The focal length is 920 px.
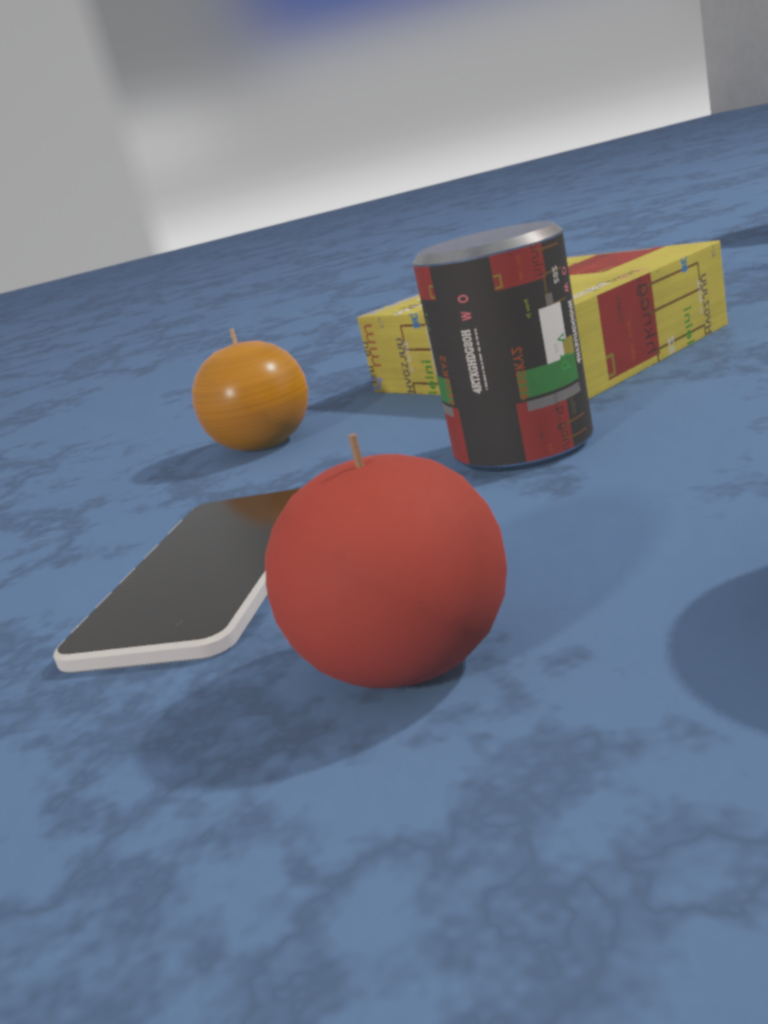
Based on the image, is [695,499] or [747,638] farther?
[695,499]

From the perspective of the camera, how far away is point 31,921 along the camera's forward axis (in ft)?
0.755

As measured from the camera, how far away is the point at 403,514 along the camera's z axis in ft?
0.853

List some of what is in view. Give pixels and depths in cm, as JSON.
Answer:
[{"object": "can", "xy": [506, 346], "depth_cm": 42.9}]

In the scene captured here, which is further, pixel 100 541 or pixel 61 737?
pixel 100 541

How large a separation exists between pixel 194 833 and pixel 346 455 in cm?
32.5

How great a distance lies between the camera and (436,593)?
0.845 ft

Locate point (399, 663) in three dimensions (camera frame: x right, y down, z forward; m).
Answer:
(0.004, 0.044, 0.264)

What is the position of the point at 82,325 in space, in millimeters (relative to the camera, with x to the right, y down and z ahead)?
(-587, -363, 1783)

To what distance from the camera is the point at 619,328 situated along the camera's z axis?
55.0 centimetres

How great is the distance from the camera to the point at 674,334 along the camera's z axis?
1.930 feet

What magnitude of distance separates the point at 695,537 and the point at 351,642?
6.01 inches

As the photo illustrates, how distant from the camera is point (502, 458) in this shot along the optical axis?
0.451 metres

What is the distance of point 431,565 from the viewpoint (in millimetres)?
257

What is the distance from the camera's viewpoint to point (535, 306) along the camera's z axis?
425 mm

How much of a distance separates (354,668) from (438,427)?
0.309 metres

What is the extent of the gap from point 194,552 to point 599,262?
0.373 meters

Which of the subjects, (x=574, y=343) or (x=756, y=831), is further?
(x=574, y=343)
